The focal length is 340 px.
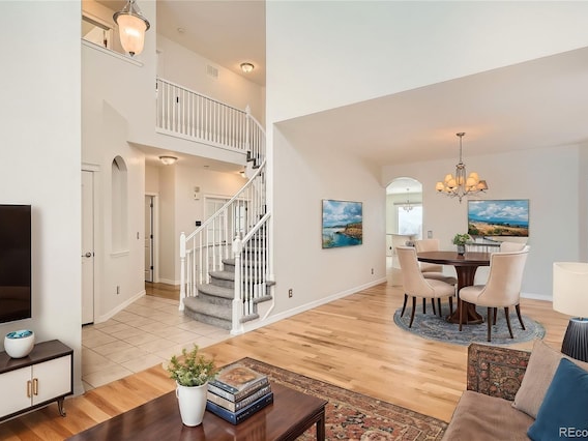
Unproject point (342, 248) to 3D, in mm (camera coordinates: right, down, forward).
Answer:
(863, 511, 6126)

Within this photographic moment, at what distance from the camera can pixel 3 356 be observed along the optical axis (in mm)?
2326

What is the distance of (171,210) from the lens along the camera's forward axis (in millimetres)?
7258

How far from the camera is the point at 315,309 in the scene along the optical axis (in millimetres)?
5315

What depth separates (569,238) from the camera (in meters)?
5.70

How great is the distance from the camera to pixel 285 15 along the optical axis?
4583 mm

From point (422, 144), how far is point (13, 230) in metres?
5.40

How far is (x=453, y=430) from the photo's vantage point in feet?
5.10

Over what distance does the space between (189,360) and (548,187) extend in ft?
21.6

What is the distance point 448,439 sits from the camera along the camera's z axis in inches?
58.3

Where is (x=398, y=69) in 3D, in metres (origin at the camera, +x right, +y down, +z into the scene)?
(1.06, -1.54, 3.49)

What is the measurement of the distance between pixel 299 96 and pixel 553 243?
16.5 feet

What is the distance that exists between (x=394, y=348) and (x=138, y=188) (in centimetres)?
472

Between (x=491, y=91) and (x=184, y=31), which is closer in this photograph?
(x=491, y=91)

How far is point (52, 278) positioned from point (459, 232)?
658 cm

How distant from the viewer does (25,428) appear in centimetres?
232

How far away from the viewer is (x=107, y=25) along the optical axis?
5764 mm

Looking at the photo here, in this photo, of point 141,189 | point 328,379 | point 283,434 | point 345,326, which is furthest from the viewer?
point 141,189

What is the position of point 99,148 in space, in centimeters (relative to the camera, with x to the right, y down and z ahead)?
(-267, -99, 470)

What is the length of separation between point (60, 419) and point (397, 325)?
142 inches

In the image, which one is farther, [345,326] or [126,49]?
[345,326]

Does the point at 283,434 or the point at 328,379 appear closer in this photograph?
the point at 283,434

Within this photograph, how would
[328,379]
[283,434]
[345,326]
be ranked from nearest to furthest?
[283,434], [328,379], [345,326]
